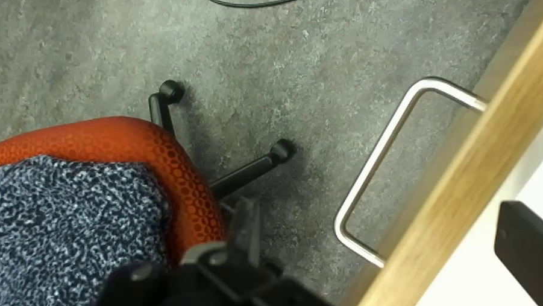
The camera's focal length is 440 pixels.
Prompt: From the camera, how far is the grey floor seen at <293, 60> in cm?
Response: 104.9 cm

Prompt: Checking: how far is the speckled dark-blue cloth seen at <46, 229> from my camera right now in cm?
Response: 64.0 cm

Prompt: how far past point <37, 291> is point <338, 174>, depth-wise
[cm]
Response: 44.5 cm

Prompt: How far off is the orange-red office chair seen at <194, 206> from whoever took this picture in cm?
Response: 68.6 cm

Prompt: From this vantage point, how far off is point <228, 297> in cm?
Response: 10.2 cm

